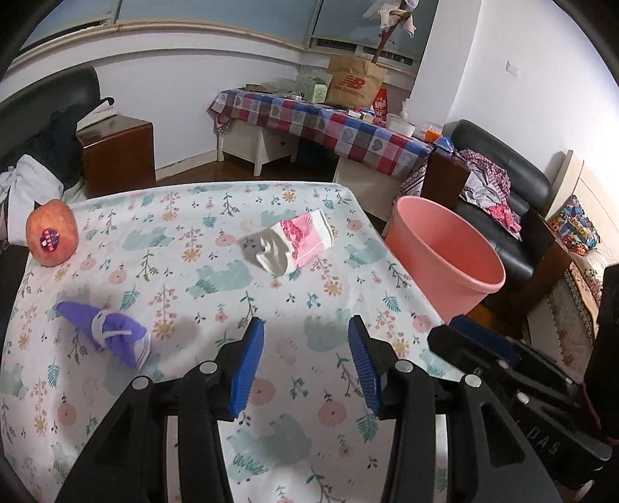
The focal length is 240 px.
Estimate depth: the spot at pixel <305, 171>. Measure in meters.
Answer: 1.627 meters
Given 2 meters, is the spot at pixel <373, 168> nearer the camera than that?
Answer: yes
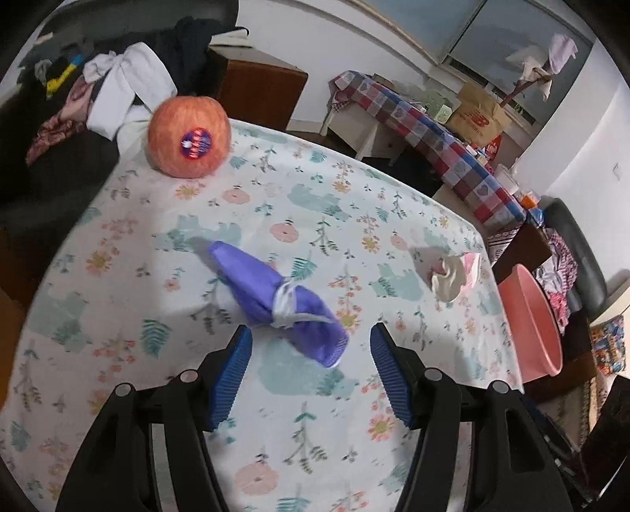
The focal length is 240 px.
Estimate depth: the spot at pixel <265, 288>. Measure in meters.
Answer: 0.132 meters
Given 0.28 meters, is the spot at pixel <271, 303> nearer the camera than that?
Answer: yes
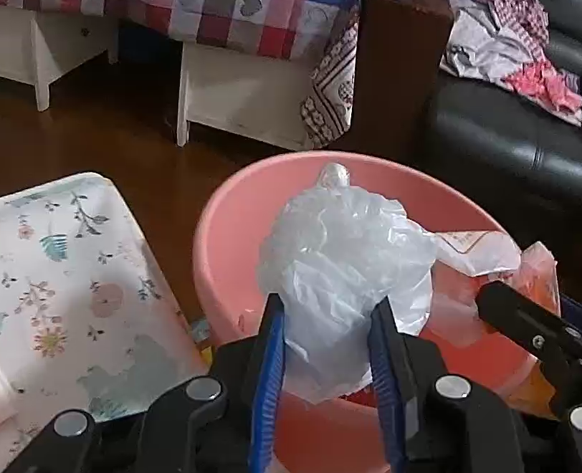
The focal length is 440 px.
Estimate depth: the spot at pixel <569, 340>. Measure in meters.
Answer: 0.129 meters
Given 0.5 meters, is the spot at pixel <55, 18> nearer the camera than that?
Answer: no
